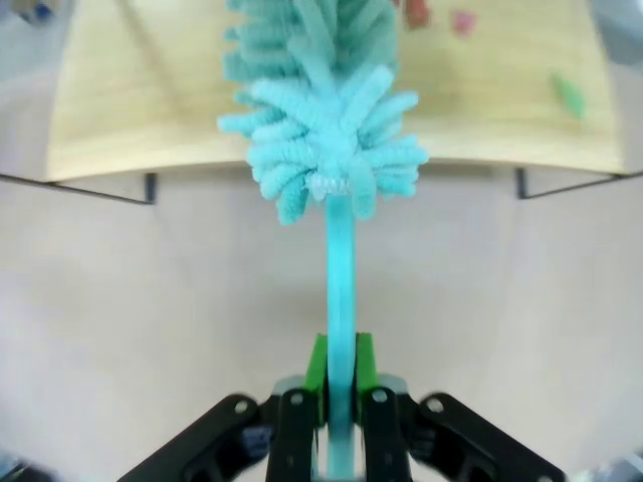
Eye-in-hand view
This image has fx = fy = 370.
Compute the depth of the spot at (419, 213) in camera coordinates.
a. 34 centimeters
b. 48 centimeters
a
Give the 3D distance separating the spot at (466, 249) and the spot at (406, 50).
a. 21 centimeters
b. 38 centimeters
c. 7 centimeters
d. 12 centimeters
a
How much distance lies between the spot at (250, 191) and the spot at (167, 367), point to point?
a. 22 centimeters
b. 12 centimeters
a
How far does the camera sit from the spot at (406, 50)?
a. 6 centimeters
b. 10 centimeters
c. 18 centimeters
c
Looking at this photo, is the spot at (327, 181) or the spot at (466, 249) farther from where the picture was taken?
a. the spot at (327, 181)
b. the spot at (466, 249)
b
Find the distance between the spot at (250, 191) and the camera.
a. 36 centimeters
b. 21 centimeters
a
